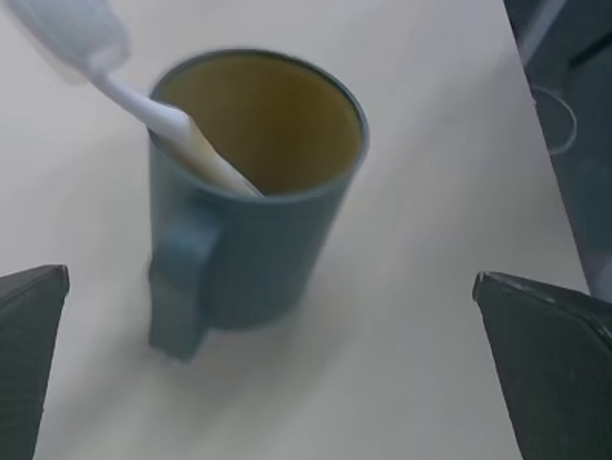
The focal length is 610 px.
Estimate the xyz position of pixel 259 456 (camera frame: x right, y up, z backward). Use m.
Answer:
(-0.019, -0.091, -0.241)

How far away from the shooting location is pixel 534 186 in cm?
38.0

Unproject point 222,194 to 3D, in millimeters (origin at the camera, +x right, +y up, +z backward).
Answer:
(-28, 12, -203)

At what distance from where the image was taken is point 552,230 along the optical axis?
0.361 m

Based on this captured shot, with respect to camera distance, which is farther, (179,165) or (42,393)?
(179,165)

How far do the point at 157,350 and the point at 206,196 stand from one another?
88 mm

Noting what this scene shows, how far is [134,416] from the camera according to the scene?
240 millimetres

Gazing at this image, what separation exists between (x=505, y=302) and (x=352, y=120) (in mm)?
147

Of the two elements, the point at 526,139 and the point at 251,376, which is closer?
the point at 251,376

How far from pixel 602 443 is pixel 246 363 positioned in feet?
0.664

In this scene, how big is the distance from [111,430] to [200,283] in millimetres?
77

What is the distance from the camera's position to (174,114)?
0.660ft

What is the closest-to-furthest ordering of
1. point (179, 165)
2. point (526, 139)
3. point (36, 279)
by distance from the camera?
point (36, 279) < point (179, 165) < point (526, 139)

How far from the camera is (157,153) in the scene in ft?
0.680

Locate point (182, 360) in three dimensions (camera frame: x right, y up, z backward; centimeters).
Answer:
(-5.4, -5.7, -25.8)

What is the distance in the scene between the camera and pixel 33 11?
7.28 inches

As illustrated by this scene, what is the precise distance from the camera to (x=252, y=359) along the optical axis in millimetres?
265

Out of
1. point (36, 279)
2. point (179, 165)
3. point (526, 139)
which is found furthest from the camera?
point (526, 139)

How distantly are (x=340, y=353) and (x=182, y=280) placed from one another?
0.320 feet

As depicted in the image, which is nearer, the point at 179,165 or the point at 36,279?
the point at 36,279

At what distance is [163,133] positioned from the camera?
203mm

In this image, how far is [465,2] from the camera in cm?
49.4
